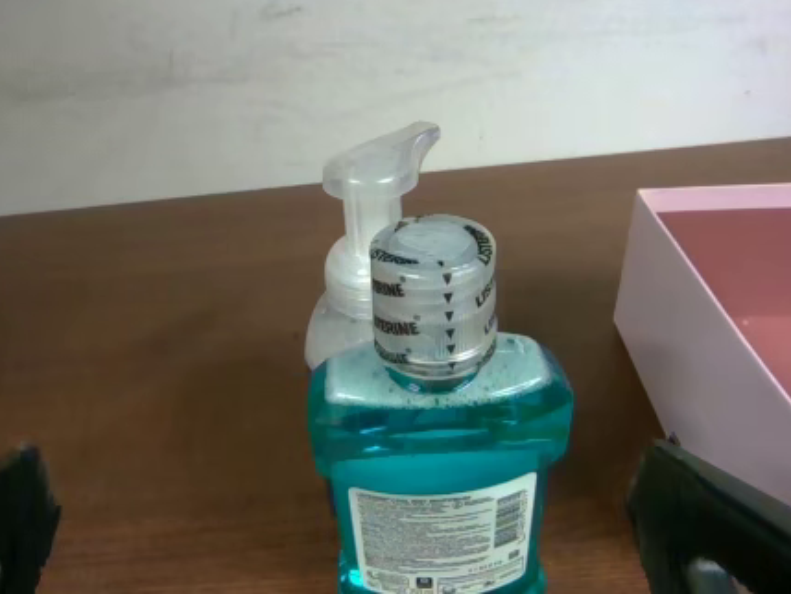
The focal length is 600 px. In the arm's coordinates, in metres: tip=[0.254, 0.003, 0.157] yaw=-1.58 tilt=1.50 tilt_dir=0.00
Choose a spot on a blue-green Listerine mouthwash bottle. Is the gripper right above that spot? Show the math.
Blue-green Listerine mouthwash bottle: pixel (441, 403)
Spot straight below the gripper: below the picture
Error right in the picture ~ 0.023 m
Error up in the picture ~ 0.050 m
Picture right, in the arm's axes = (cos(yaw), sin(yaw)) = (cos(-1.58), sin(-1.58)) = (-0.009, -1.000)
Picture up, in the arm's axes = (-sin(yaw), cos(yaw)) = (1.000, -0.009)
Move = error right * picture right + error up * picture up = 0.023 * (-0.009, -1.000) + 0.050 * (1.000, -0.009) = (0.050, -0.023) m
Goal = tip + move = (0.254, 0.003) + (0.050, -0.023) = (0.304, -0.020) m
Distance to move = sqrt(0.050**2 + (-0.023)**2) = 0.055 m
Lined up (within 0.02 m)? 0.055 >= 0.02, so no
